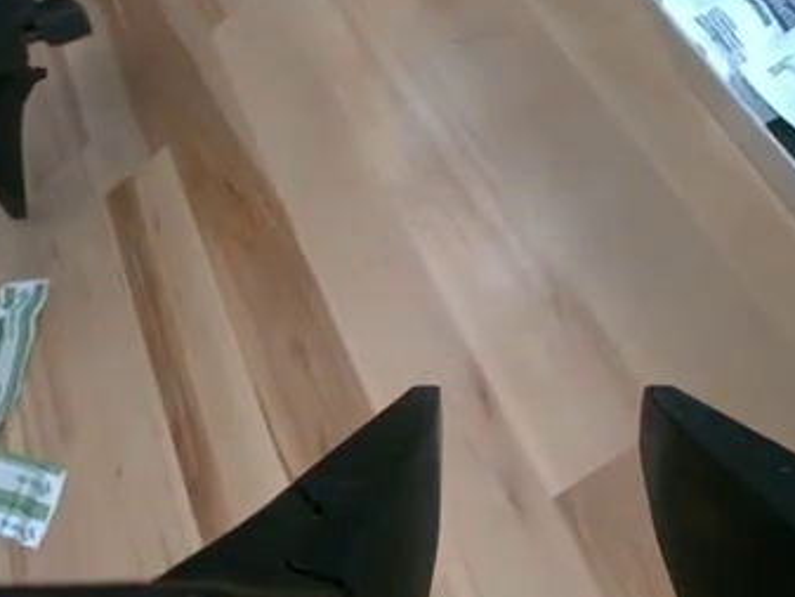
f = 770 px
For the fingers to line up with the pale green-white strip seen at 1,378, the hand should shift 24.6 centimeters to the left.
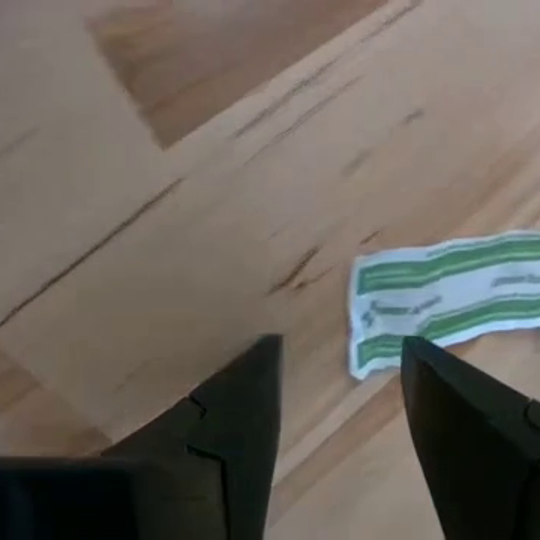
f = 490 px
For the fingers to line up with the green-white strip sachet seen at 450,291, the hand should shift 2.8 centimeters to the right.
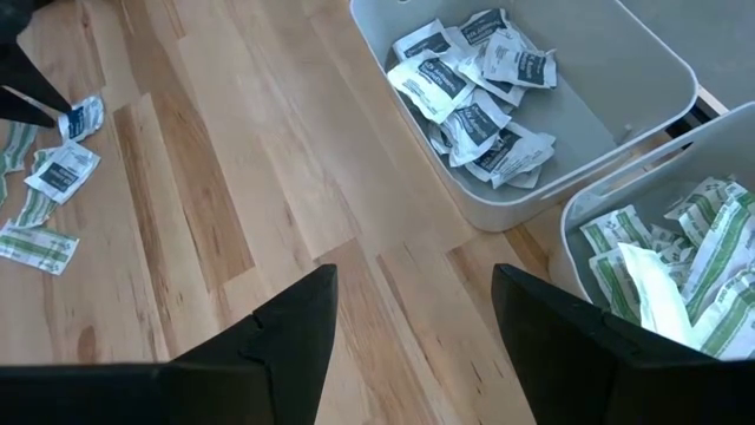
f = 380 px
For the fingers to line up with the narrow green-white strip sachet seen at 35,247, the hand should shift 33.2 centimeters to the left.
